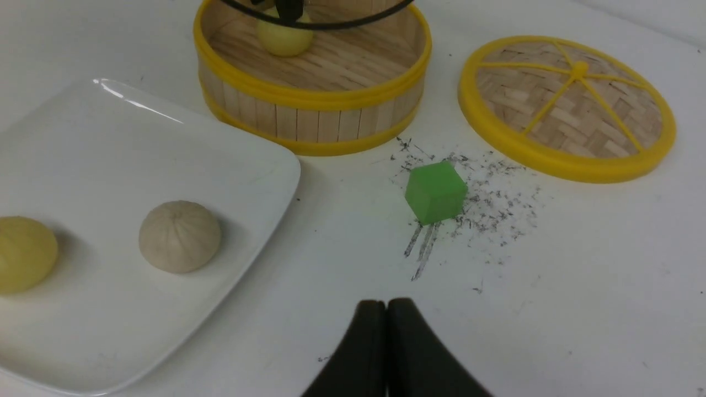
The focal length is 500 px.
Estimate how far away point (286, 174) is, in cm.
40.1
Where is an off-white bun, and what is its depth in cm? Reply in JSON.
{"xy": [180, 229], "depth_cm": 32.9}
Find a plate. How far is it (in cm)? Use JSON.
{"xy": [111, 153], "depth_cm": 41.9}
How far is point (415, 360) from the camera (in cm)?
8.6
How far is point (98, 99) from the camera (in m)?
0.459
